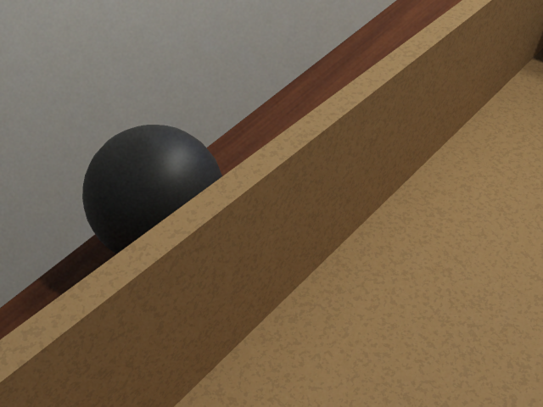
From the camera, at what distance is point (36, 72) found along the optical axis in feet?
1.924

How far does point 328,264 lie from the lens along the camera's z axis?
0.265m

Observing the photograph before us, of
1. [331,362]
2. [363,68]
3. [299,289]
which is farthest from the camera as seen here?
[363,68]

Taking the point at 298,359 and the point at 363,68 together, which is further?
the point at 363,68

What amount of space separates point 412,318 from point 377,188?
6.1 centimetres

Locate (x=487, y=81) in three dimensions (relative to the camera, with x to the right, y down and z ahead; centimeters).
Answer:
(11.4, -6.4, 33.4)

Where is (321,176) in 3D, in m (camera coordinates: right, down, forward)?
(0.018, -0.010, 0.227)

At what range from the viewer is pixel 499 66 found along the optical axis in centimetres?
33.9

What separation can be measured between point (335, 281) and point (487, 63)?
146mm

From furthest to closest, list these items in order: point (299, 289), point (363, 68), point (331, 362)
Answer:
point (363, 68) > point (299, 289) > point (331, 362)

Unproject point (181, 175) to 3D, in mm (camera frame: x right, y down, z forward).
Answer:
(-33, -10, 235)

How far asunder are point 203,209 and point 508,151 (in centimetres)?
19.6

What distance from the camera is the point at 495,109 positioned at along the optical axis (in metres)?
0.346

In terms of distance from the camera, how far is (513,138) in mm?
328

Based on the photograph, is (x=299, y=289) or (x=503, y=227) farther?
(x=503, y=227)

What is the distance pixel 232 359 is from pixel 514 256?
0.419 feet

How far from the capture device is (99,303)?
160 millimetres

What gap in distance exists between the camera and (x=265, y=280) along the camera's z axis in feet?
0.753

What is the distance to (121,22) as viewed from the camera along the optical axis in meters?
0.648

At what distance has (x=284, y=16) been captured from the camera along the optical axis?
89.9cm

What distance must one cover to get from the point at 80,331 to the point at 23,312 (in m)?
0.105

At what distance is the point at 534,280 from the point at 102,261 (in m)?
0.180

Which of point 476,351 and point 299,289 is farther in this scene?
point 299,289
